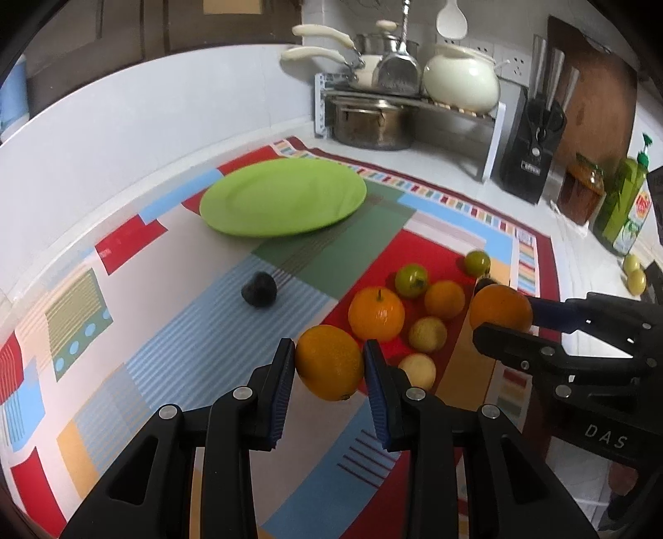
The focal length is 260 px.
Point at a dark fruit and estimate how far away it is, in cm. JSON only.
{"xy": [259, 292], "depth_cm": 19.2}
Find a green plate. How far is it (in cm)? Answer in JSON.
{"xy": [289, 195], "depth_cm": 32.7}
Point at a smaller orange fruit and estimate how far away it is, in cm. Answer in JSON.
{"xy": [502, 306], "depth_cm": 12.1}
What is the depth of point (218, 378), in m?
0.161
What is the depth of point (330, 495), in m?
0.109
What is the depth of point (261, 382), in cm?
8.4
